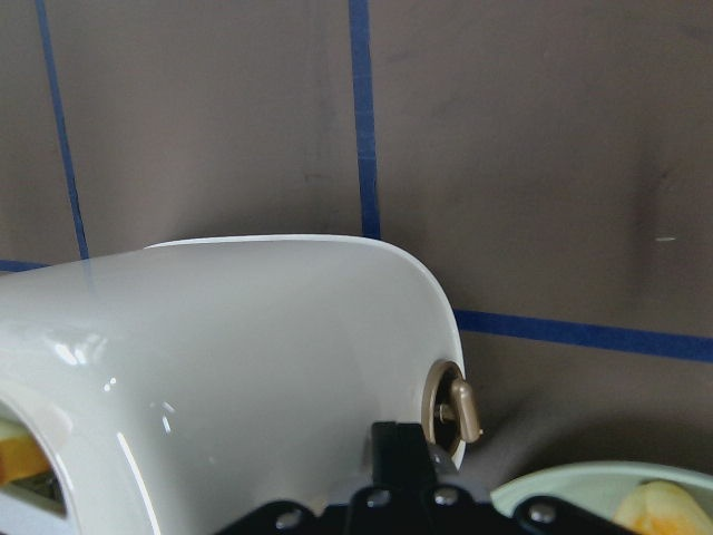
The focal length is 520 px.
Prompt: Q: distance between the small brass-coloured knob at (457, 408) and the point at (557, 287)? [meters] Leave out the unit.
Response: 0.068

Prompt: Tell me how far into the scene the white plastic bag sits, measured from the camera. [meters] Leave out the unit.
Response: No white plastic bag visible

